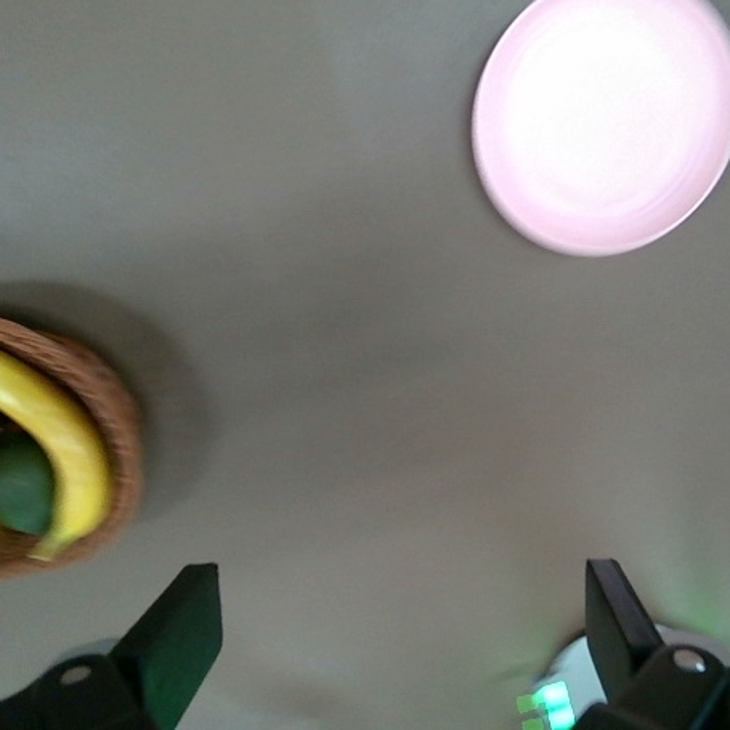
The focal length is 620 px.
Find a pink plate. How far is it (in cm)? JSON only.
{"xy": [610, 108], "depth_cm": 46.9}
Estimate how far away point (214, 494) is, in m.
0.598
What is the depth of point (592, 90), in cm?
46.4
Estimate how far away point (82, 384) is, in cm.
47.5
